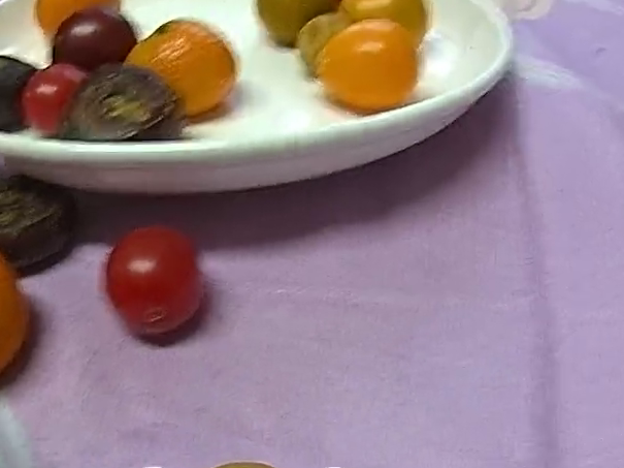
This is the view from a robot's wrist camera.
Operator: Sweeping the gripper from the image's left edge toward its right edge, which object does it meet first, the red tomato seen at column 152, row 280 or the dark brown fruit seen at column 12, row 221?
Robot: the dark brown fruit
Operator: If the image were rotated 180 degrees, which side of the red tomato seen at column 152, row 280 would the dark brown fruit seen at column 12, row 221 be on, right or left?
Robot: right
